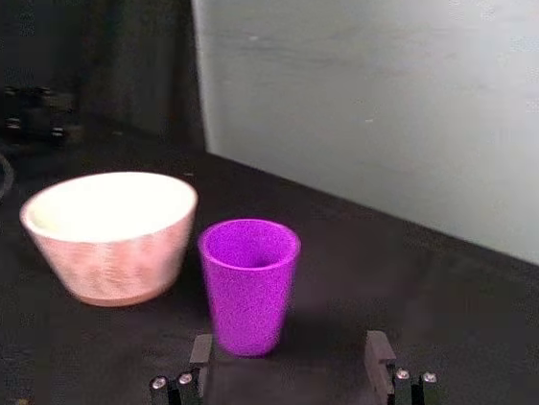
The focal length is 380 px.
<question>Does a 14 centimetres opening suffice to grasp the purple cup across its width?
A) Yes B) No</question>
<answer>A</answer>
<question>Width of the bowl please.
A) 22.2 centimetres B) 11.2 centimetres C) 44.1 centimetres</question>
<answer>B</answer>
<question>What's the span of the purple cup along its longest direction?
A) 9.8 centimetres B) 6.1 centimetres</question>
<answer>A</answer>
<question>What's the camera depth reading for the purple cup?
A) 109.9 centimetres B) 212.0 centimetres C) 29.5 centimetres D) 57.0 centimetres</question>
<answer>C</answer>
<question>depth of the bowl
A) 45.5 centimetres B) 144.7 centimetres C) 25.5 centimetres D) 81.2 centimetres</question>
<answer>C</answer>
